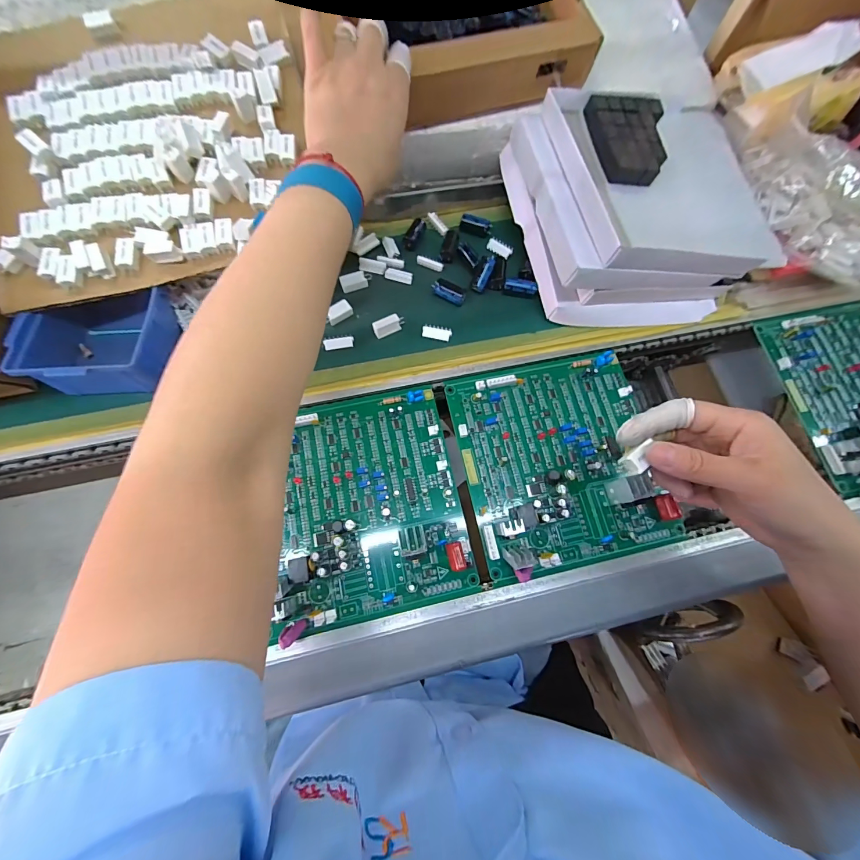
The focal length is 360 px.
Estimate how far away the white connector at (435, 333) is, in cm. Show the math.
Endpoints: (421, 330), (451, 336)
Real size ≈ 3.0 cm
Size in pixels = √((451 − 421)² + (336 − 330)²) = 31 px
Depth = focal length × real size ÷ size in pixels = 360 × 3.0 ÷ 31 = 34.8 cm
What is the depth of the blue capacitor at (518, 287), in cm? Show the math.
Endpoints: (503, 285), (537, 290)
Real size ≈ 3.5 cm
Size in pixels = √((537 − 503)² + (290 − 285)²) = 34 px
Depth = focal length × real size ÷ size in pixels = 360 × 3.5 ÷ 34 = 37.1 cm
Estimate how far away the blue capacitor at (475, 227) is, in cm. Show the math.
Endpoints: (460, 220), (491, 230)
Real size ≈ 3.5 cm
Size in pixels = √((491 − 460)² + (230 − 220)²) = 33 px
Depth = focal length × real size ÷ size in pixels = 360 × 3.5 ÷ 33 = 38.2 cm
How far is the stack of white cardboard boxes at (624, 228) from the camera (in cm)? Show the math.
Endpoints: (511, 214), (763, 216)
Real size ≈ 25.1 cm
Size in pixels = √((763 − 511)² + (216 − 214)²) = 252 px
Depth = focal length × real size ÷ size in pixels = 360 × 25.1 ÷ 252 = 35.9 cm
